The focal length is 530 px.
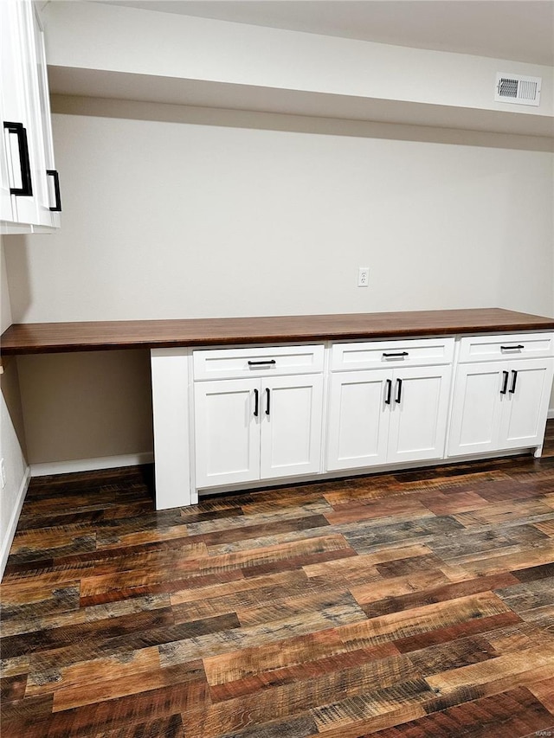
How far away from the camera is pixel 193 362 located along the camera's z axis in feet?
8.42

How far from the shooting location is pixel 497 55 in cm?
284

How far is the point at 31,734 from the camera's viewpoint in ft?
4.81

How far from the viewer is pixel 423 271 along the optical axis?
352 centimetres

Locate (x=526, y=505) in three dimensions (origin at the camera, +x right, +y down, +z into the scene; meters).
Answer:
(1.31, 0.72, 2.79)

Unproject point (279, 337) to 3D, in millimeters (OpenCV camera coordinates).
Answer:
(11, -155, 2650)

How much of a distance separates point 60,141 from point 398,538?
2.55 metres

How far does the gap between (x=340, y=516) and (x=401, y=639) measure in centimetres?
82

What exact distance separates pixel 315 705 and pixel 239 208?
2432 millimetres

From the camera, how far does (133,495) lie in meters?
2.80

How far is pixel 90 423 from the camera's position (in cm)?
305

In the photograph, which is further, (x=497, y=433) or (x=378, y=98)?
(x=497, y=433)

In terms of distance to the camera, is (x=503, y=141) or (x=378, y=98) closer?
(x=378, y=98)

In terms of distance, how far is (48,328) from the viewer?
271cm

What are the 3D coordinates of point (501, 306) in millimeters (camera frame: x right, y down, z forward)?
(1608, -446, 3809)

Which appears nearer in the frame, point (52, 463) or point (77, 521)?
point (77, 521)

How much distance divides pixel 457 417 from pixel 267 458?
1.18 m

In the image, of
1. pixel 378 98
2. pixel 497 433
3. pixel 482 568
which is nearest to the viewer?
pixel 482 568

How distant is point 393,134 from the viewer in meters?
3.24

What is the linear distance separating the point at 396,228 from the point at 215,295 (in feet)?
4.09

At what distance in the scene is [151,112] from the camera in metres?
2.78

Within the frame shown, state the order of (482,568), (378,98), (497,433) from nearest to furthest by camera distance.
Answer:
(482,568) → (378,98) → (497,433)

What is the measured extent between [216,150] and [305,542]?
82.8 inches
